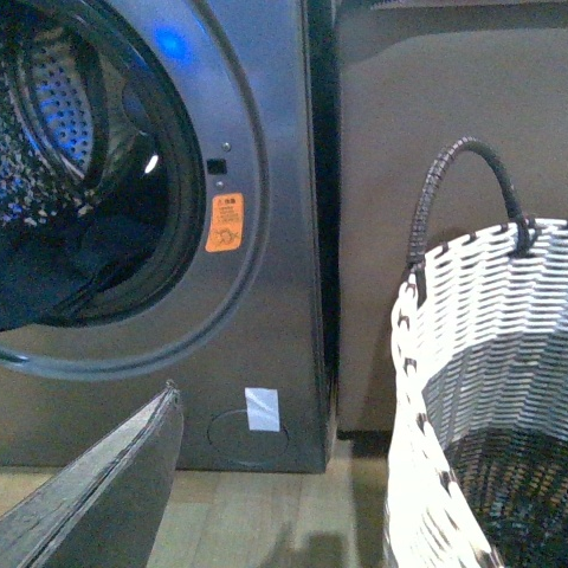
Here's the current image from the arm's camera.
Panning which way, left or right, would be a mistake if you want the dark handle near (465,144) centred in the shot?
left
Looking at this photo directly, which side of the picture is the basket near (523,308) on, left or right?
right
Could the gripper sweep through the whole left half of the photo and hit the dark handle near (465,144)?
no
